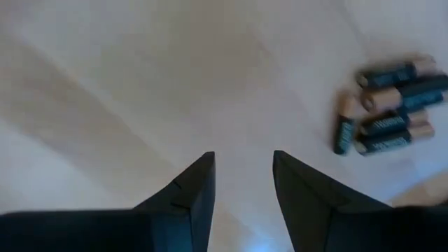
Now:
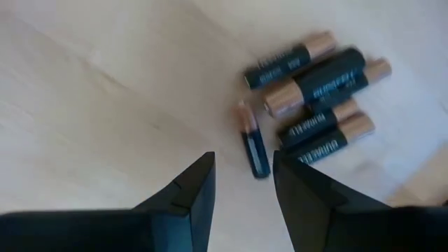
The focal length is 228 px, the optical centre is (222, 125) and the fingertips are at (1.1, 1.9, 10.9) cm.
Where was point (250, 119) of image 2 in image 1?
[352, 107]
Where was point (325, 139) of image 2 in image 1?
[396, 135]
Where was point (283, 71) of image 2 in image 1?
[393, 79]
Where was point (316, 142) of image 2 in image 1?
[390, 136]
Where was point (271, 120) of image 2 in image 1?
[365, 112]
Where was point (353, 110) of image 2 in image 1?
[422, 120]
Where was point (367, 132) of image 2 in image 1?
[427, 137]
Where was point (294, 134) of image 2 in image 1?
[376, 126]
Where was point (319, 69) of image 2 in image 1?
[415, 85]
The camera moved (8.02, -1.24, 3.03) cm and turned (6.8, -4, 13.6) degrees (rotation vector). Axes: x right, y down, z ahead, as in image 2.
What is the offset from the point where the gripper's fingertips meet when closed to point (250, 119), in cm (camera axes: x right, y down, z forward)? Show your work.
Match in image 1: (352, 107)
Lens distortion: small
Corrected for the turn = (352, 107) rotated by (-6.8, 4, -13.6) degrees = (367, 101)
Shift in x = 367 − 250 = 117 px
Pixels from centre = 367 − 222 = 145 px
Depth = (focal length × move right − pixels from centre × move ahead) / shift = (228 × 8.02 − 145 × 3.03) / 117 = (1828.56 − 439.35) / 117 = 1389.21 / 117 = 11.9 cm
Right of the camera = (x − centre x) × depth / focal length = (250 − 222) × 11.9 / 228 = 1.5 cm
Down from the camera = (y − centre y) × depth / focal length = (119 − 125) × 11.9 / 228 = -0.3 cm
From the fingertips = (right, down, depth) − fingertips = (1.5, -0.3, 11.9) − (1.1, 1.9, 10.9) = (0.4, -2.2, 1.0) cm
Between the fingers? no
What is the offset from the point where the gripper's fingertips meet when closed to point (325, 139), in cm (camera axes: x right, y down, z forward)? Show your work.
Match in image 1: (396, 135)
Lens distortion: small
Corrected for the turn = (396, 135) rotated by (-6.8, 4, -13.6) degrees = (423, 118)
Shift in x = 423 − 325 = 98 px
Pixels from centre = 423 − 222 = 201 px
Depth = (focal length × move right − pixels from centre × move ahead) / shift = (228 × 8.02 − 201 × 3.03) / 98 = (1828.56 − 609.03) / 98 = 1219.53 / 98 = 12.4 cm
Right of the camera = (x − centre x) × depth / focal length = (325 − 222) × 12.4 / 228 = 5.6 cm
Down from the camera = (y − centre y) × depth / focal length = (139 − 125) × 12.4 / 228 = 0.8 cm
From the fingertips = (right, down, depth) − fingertips = (5.6, 0.8, 12.4) − (1.1, 1.9, 10.9) = (4.5, -1.1, 1.5) cm
Between the fingers? no
